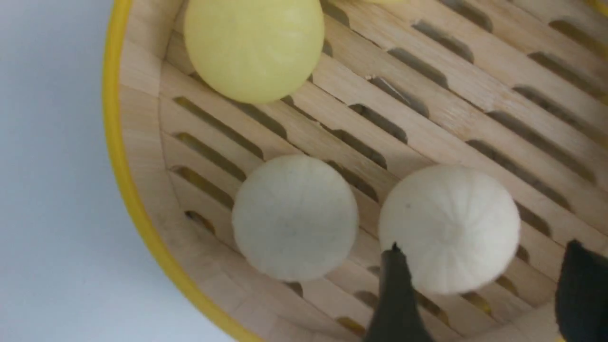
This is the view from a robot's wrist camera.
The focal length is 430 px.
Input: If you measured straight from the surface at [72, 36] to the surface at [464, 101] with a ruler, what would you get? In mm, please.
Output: 212 mm.
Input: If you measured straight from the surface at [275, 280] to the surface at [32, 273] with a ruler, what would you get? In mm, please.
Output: 154 mm.
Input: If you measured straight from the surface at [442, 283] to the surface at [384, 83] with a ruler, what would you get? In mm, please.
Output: 87 mm.
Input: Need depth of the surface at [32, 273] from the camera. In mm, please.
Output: 250 mm.
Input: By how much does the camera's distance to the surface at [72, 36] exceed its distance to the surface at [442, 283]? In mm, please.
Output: 75 mm.
